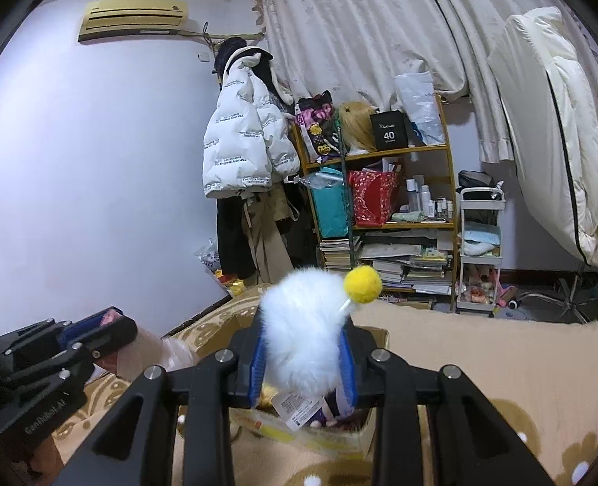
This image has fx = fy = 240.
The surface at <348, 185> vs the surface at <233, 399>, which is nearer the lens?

The surface at <233, 399> is the nearer one.

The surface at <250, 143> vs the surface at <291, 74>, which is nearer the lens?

The surface at <250, 143> is the nearer one.

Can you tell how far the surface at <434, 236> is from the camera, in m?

It's 0.978 meters away.

